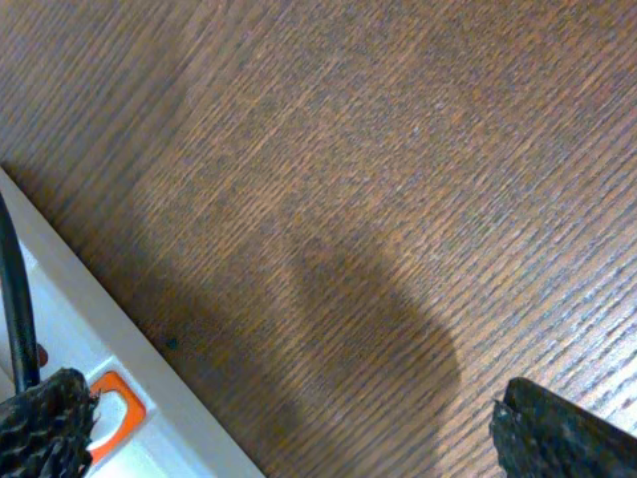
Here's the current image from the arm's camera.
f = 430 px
which is nearer, the spot at pixel 5,422 or the spot at pixel 297,51
Tell me briefly.
The spot at pixel 5,422 is closest.

What distance separates the spot at pixel 360,179 from the camera? Tell me briefly.
It's roughly 125 millimeters from the lens.

How far back from the lens is the spot at pixel 320,371? Tell me briefly.
Looks like 127 millimeters.

Could you estimate how far the spot at pixel 179,329 is from the camera? Tell me briefly.
The camera is 135 millimeters from the spot at pixel 179,329.

